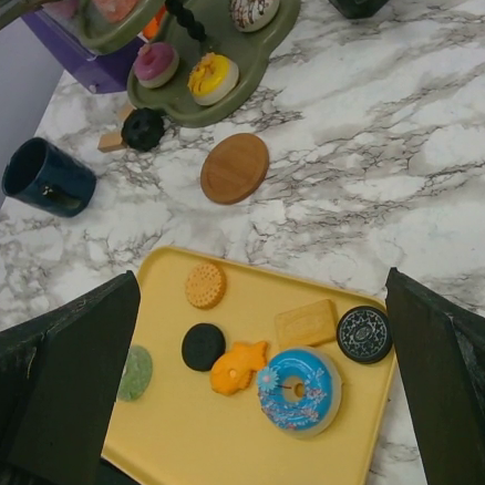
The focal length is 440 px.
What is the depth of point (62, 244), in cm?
61.0
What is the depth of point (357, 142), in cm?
44.0
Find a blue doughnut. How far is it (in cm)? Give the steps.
Pixel: (296, 413)
Opposite edges: (299, 348), (299, 431)
Apparent size = 431 - 348 = 83 px
True size ≈ 6.2 cm
Depth = focal length * true size / apparent size = 440 * 6.2 / 83 = 32.9 cm
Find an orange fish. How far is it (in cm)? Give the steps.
Pixel: (233, 371)
Opposite edges: (215, 391), (264, 341)
Apparent size = sqrt((264 - 215)^2 + (391 - 341)^2) = 70 px
True size ≈ 6.3 cm
Depth = focal length * true size / apparent size = 440 * 6.3 / 70 = 39.6 cm
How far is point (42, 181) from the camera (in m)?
0.550
